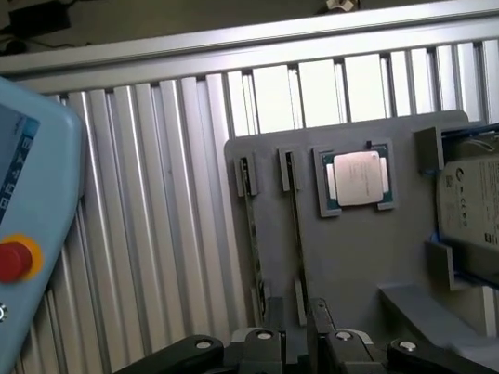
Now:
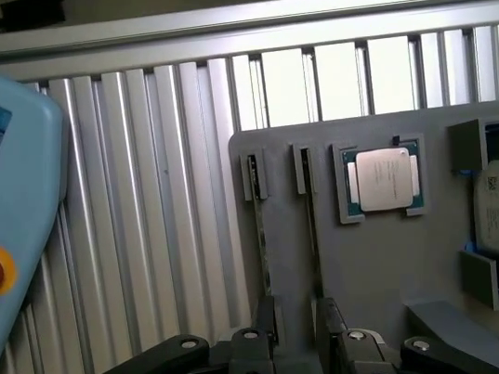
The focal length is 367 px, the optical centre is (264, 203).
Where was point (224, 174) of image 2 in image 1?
[220, 174]
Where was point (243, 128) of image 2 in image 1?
[237, 134]
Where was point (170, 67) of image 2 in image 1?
[173, 81]
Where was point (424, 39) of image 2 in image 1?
[393, 56]
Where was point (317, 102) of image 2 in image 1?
[301, 111]
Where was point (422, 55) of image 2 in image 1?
[392, 70]
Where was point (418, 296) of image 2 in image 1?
[390, 280]
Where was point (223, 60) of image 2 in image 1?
[219, 75]
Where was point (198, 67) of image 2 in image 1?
[197, 81]
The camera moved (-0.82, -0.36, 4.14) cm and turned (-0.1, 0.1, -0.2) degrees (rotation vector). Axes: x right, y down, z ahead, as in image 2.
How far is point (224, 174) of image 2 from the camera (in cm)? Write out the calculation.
Match in image 1: (220, 174)
Lens distortion: small
Corrected for the turn = (220, 174) rotated by (0.1, -0.1, 0.2) degrees = (219, 173)
Shift in x = 219 - 224 = -5 px, too small to triangulate
Depth ≈ 27.7 cm
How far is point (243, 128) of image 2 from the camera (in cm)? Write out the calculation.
Match in image 1: (237, 134)
Lens distortion: small
Corrected for the turn = (237, 134) rotated by (0.1, -0.1, 0.2) degrees = (237, 133)
Shift in x = 237 - 243 = -6 px, too small to triangulate
Depth ≈ 27.5 cm
